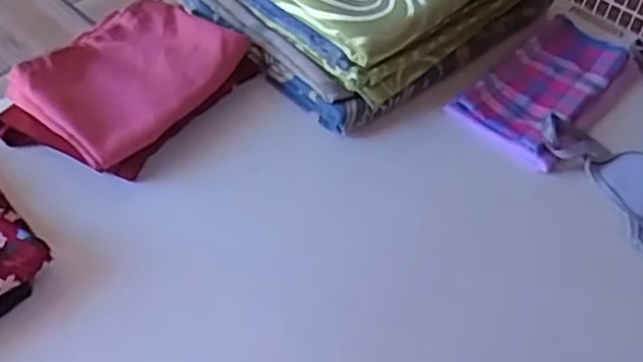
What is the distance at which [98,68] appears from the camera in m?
0.726

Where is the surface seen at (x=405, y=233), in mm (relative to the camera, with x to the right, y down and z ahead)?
(90, 56, 766)

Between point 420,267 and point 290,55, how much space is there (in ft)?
0.882

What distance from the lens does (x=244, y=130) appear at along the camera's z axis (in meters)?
0.737

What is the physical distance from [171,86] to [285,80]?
124mm

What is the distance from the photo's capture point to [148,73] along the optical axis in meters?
0.731

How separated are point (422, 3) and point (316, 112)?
0.157 metres

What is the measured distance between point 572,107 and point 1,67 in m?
1.600

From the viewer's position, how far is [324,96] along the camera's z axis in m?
0.739

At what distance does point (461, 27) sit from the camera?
0.798m

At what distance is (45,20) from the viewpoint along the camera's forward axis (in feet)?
6.438

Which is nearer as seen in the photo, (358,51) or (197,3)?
(358,51)

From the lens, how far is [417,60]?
30.09 inches

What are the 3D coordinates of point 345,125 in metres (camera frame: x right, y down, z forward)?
(0.025, -0.058, 0.737)

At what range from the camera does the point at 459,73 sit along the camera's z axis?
2.720ft

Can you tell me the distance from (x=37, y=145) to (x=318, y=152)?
0.279m

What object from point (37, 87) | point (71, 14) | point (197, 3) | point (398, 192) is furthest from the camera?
point (71, 14)

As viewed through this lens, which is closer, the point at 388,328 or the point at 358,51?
the point at 358,51

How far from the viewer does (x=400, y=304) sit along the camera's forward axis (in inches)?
31.39

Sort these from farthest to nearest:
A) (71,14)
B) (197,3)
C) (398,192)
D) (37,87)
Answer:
(71,14) → (197,3) → (398,192) → (37,87)

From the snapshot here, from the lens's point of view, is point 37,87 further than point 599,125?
No

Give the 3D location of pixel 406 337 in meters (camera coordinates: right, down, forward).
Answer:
(0.095, 0.175, 0.806)

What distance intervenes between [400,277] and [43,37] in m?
1.519
